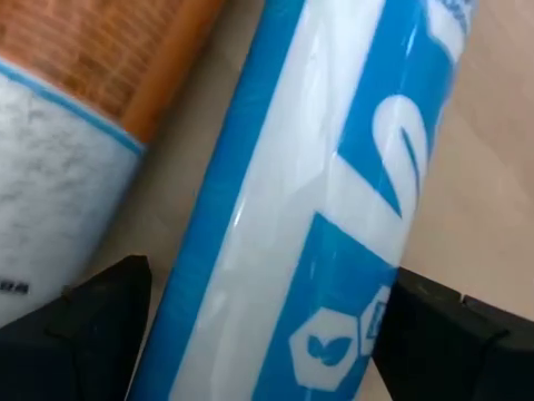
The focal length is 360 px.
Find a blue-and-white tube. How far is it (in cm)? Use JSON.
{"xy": [265, 332], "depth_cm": 6.0}
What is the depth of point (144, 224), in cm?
9.7
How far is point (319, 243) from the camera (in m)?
0.061
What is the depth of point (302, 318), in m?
0.061
